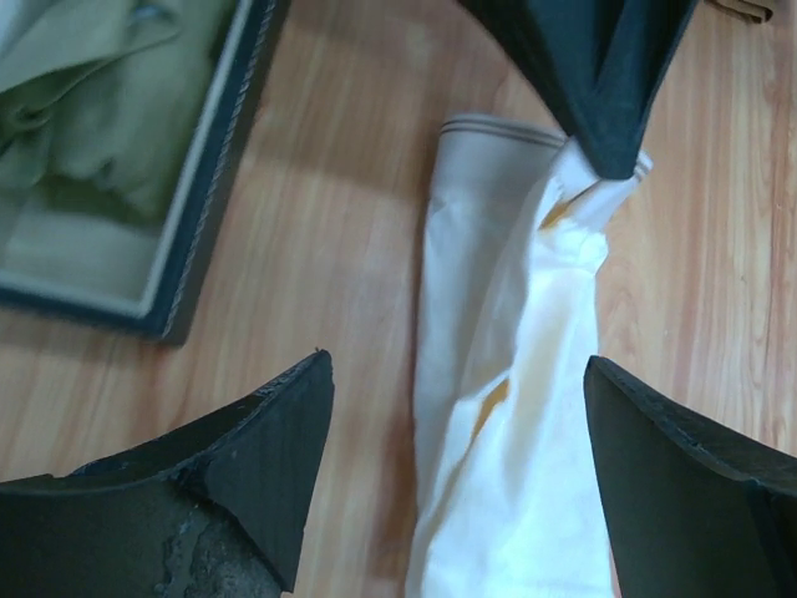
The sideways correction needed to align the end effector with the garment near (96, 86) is 110 millimeters to the left.
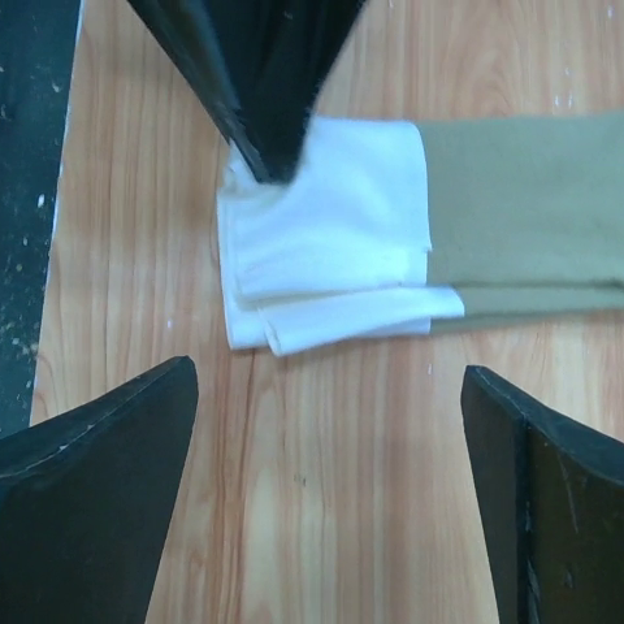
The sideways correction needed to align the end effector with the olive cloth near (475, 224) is 58 millimeters to the right.
